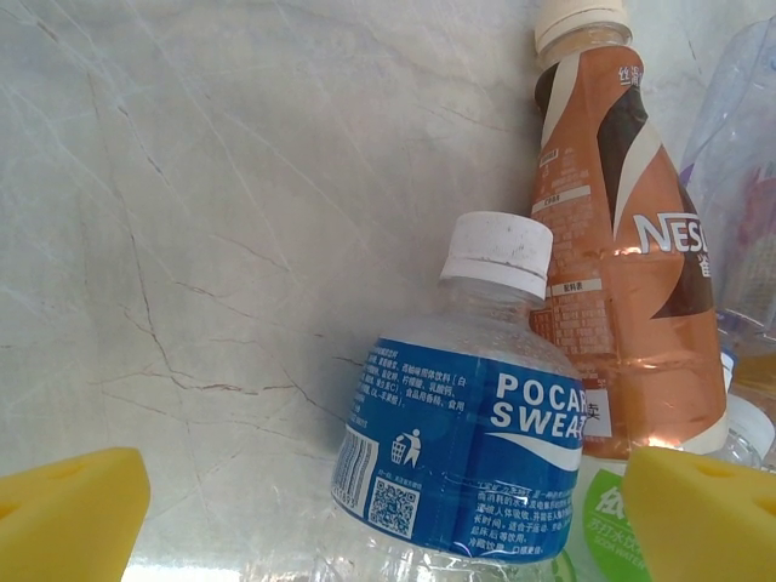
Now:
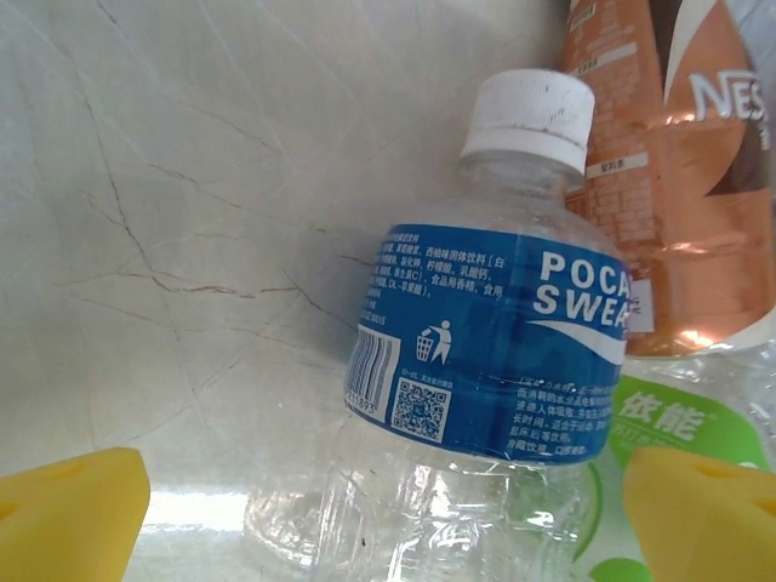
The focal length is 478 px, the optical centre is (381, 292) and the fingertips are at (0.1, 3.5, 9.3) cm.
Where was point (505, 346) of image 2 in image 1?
[466, 454]
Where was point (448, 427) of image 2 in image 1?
[416, 524]
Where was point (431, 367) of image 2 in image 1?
[403, 470]
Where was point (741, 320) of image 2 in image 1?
[691, 429]
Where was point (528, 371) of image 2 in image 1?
[486, 477]
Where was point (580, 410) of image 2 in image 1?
[535, 513]
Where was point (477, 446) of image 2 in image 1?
[442, 543]
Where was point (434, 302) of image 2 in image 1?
[407, 412]
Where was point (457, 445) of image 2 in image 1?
[425, 541]
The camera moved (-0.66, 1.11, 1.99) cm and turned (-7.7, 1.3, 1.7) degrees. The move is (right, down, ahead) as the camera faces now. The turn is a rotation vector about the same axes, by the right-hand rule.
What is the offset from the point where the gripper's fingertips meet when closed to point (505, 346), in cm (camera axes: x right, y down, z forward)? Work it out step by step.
In image 1: (466, 454)
Lens distortion: small
Corrected for the turn = (466, 454) rotated by (7.7, -1.3, -1.7) degrees = (456, 382)
Disparity in x = 456 - 505 = -49 px
Pixels from centre = 456 - 381 = 75 px
Depth = (focal length * move right - pixels from centre * move ahead) / disparity = (478 * (-0.66) - 75 * 1.99) / (-49) = (-315.48 - 149.25) / (-49) = -464.73 / (-49) = 9.5 cm
Right of the camera = (x - centre x) * depth / focal length = (505 - 381) * 9.5 / 478 = 2.5 cm
Down from the camera = (y - centre y) * depth / focal length = (346 - 292) * 9.5 / 478 = 1.1 cm
Offset = (right, down, depth) - fingertips = (2.5, 1.1, 9.5) - (0.1, 3.5, 9.3) = (2.4, -2.4, 0.2) cm
Between the fingers? no
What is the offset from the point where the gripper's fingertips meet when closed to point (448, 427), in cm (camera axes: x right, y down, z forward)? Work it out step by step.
In image 1: (416, 524)
Lens distortion: small
Corrected for the turn = (416, 524) rotated by (7.7, -1.3, -1.7) degrees = (409, 448)
Disparity in x = 409 - 448 = -39 px
Pixels from centre = 409 - 381 = 28 px
Depth = (focal length * move right - pixels from centre * move ahead) / disparity = (478 * (-0.66) - 28 * 1.99) / (-39) = (-315.48 - 55.72) / (-39) = -371.2 / (-39) = 9.5 cm
Right of the camera = (x - centre x) * depth / focal length = (448 - 381) * 9.5 / 478 = 1.3 cm
Down from the camera = (y - centre y) * depth / focal length = (427 - 292) * 9.5 / 478 = 2.7 cm
Offset = (right, down, depth) - fingertips = (1.3, 2.7, 9.5) - (0.1, 3.5, 9.3) = (1.2, -0.8, 0.2) cm
Between the fingers? maybe
